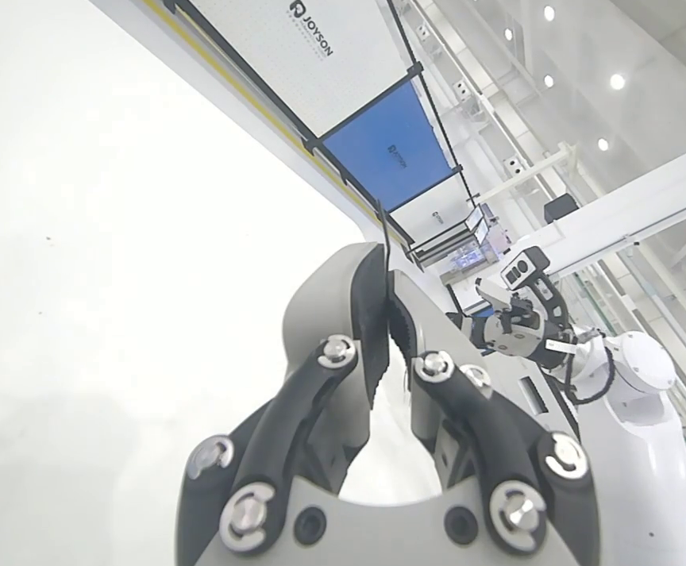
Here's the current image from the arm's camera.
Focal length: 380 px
Query: how far away is the surface at column 566, row 448 from the camera in this shot
I need it in centimetres. Tell me briefly.
Result: 6.9 cm from the camera.
Query: in the picture how much farther away the surface at column 572, row 239 is than the surface at column 149, row 556
I need it in centimetres. Tell me briefly.
Result: By about 332.2 cm.
Query: From the camera, how far is the surface at column 575, row 155? I need it in centimetres. Tell me briefly.
Result: Roughly 430.7 cm from the viewpoint.
Query: In this picture, how far from the camera is the surface at column 396, row 428? I need it in centimetres. Tell me briefly.
Result: Around 51.6 cm.
Query: Range to the surface at column 252, row 198? I need it in centimetres. Answer in a sentence.
Result: The depth is 48.0 cm.
Query: How far does the surface at column 299, row 148 lie from the point of view of this shot? I need it in centimetres. Tell me briefly.
Result: Somewhere near 272.9 cm.
